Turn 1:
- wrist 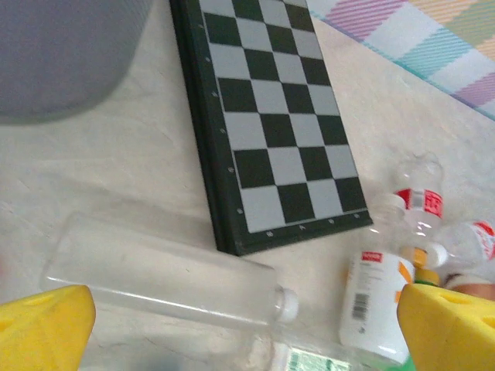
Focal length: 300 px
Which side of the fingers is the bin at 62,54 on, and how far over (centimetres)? left 10.6
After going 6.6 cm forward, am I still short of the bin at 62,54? Yes.
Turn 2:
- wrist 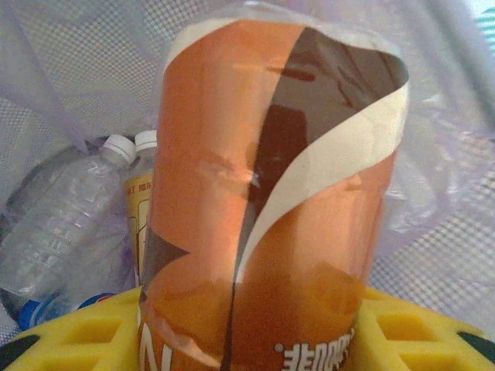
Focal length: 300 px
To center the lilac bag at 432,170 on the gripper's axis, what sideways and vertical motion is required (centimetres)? right 7.3, up 2.7
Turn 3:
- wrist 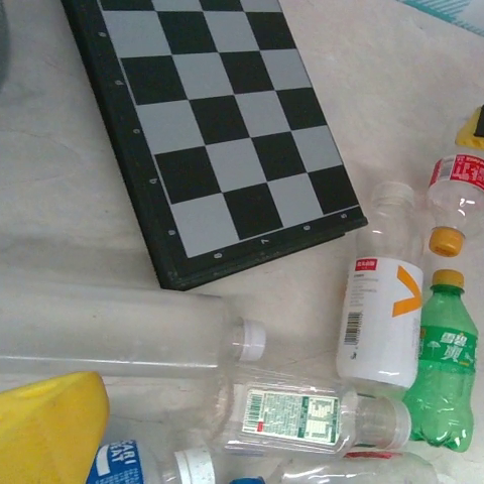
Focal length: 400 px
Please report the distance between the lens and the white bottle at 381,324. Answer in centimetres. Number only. 31.1
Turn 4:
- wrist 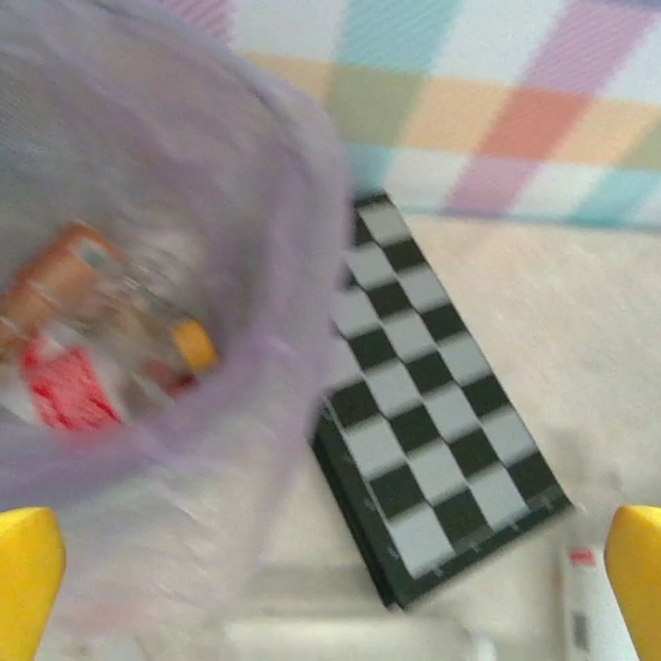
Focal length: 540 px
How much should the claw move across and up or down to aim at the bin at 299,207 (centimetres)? left 1.3, up 1.9
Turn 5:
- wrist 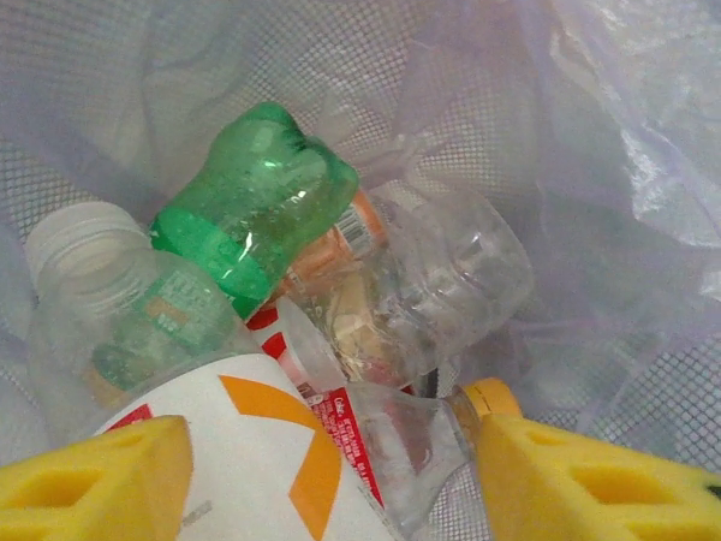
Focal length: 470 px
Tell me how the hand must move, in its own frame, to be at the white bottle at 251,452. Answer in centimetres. left 1.9, down 1.5, forward 1.1
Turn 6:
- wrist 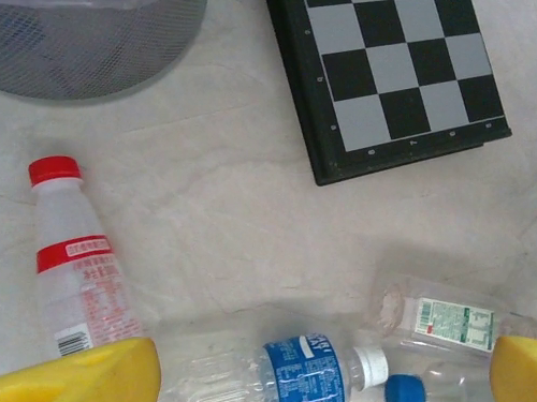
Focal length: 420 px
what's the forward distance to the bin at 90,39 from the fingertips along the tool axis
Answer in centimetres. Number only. 16.9
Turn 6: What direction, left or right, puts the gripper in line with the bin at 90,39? left
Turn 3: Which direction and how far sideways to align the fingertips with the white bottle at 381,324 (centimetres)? right 6.2
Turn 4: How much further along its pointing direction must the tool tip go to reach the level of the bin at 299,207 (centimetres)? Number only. 16.3
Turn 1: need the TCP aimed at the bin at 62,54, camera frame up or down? up
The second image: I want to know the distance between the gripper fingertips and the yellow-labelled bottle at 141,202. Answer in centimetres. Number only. 19.2
